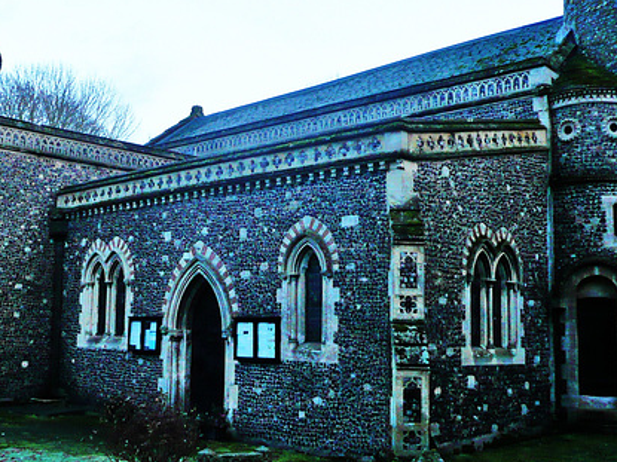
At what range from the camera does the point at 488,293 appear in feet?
52.0

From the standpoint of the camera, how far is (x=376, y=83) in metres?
24.0

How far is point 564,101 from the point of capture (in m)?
17.8

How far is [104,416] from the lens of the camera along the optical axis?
57.4 feet

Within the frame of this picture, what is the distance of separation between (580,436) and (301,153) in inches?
329

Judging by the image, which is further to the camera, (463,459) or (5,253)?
(5,253)

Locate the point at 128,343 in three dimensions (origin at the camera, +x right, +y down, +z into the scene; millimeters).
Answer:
(-4594, 2885, 19028)

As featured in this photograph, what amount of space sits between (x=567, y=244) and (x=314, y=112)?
9.35m

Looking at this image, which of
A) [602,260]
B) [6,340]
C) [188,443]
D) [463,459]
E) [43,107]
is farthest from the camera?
[43,107]

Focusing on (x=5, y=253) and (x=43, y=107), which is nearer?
(x=5, y=253)

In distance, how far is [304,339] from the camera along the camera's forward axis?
15438 mm

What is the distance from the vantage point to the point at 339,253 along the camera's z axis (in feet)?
48.2

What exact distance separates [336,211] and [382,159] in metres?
1.42

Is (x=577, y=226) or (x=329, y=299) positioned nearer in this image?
(x=329, y=299)

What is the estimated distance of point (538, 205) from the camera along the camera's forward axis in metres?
17.3

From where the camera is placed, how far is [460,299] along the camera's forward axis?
48.6 ft

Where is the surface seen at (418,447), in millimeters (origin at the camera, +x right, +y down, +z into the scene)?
(1883, 3742, 13312)

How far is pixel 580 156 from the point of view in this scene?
17617 mm

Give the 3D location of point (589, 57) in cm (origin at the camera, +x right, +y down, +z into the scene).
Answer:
(683, -425, 1881)

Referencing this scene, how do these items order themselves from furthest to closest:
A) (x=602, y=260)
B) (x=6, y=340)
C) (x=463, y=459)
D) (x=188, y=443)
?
(x=6, y=340)
(x=602, y=260)
(x=463, y=459)
(x=188, y=443)

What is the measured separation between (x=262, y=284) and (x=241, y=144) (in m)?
11.7

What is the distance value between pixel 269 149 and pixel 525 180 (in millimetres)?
5684

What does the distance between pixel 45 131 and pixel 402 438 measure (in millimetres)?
14375
